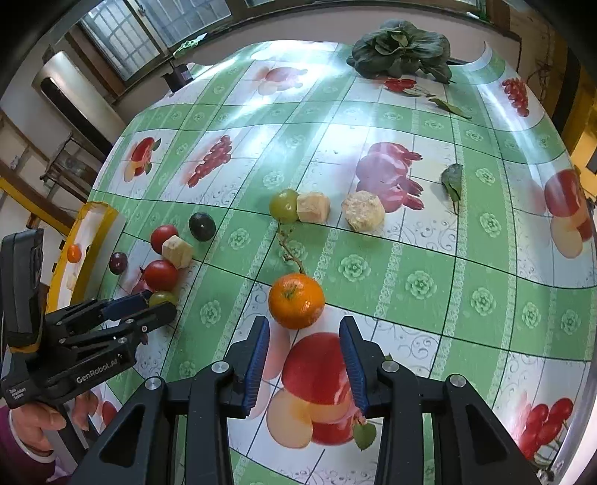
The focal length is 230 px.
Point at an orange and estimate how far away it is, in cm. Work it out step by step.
Pixel: (295, 302)
Endpoints: (268, 307), (323, 294)
Apparent size = √((323 - 268)² + (307 - 294)²) = 57 px
Actual size ≈ 3.5 cm
Distance = focal length · actual size / apparent size = 230 · 3.5 / 57 = 14.1 cm
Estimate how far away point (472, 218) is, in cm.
14.9
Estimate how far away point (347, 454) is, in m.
0.114
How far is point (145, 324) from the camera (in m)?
0.147
